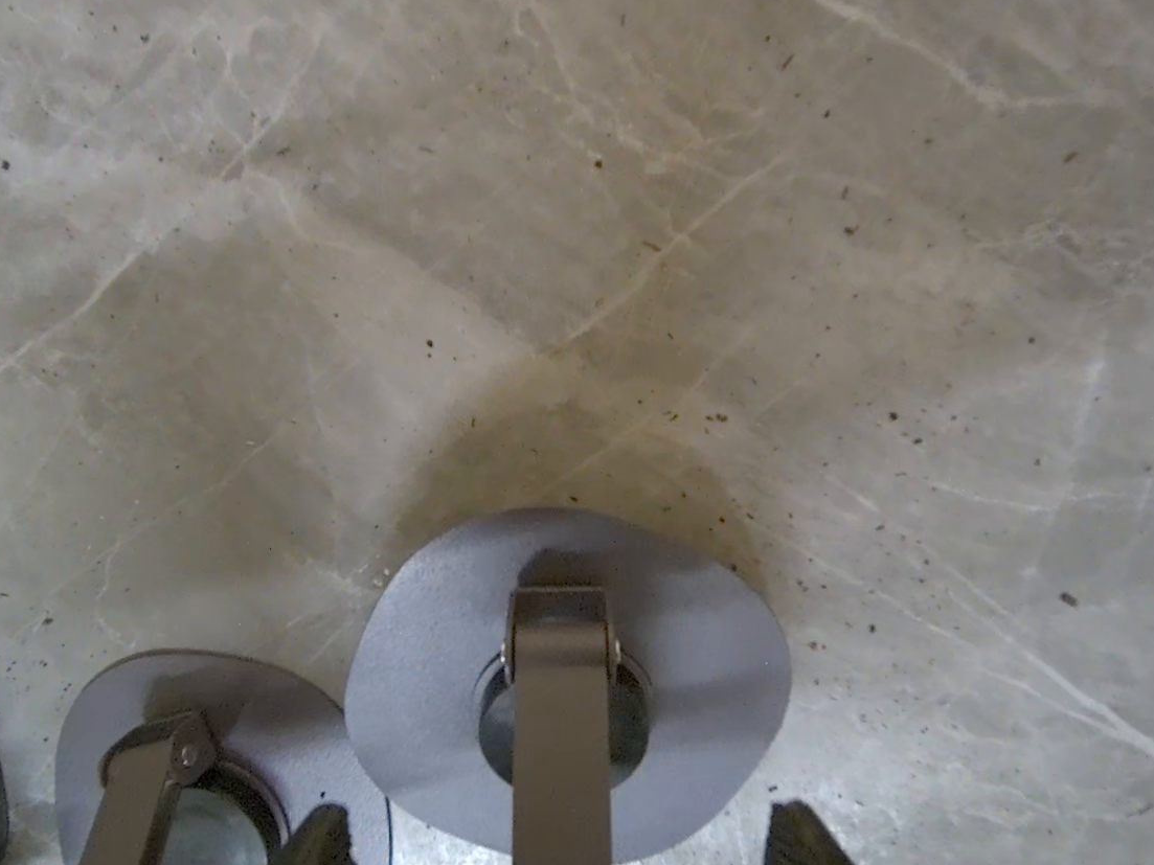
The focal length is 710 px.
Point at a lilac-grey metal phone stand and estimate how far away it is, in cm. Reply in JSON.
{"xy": [565, 681], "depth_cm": 11.3}
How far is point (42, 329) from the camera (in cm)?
15.4
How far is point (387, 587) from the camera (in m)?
0.144
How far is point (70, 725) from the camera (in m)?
0.169
